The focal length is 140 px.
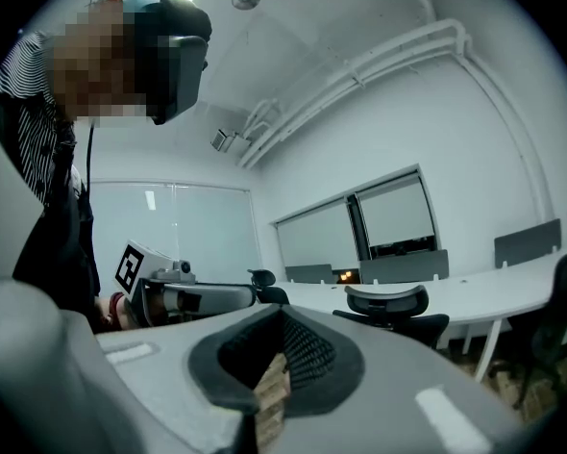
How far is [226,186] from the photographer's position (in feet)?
7.057

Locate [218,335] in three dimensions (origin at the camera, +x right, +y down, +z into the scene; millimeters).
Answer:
(-36, 60, 64)

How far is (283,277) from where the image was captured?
2426 mm

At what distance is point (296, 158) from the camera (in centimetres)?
207.0

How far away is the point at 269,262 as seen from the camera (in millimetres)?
2358

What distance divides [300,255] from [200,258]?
1.439 metres

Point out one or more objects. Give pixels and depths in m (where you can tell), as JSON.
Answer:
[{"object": "similar black office chair", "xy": [392, 313], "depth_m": 0.381}, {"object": "white table", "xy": [511, 286]}]

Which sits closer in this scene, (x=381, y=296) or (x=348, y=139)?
(x=381, y=296)

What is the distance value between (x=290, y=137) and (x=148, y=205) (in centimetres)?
226.0

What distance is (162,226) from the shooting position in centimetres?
146.5

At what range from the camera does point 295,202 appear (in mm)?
2105

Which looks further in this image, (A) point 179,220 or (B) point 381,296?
(A) point 179,220

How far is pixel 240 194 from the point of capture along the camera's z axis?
232.0cm

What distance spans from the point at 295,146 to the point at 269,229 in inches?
55.99

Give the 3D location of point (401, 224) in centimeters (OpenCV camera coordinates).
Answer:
(124.0, -3.3, 129.0)

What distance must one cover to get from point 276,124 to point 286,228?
1557 millimetres

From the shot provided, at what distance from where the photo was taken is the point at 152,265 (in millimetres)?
136

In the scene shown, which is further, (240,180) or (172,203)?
(240,180)
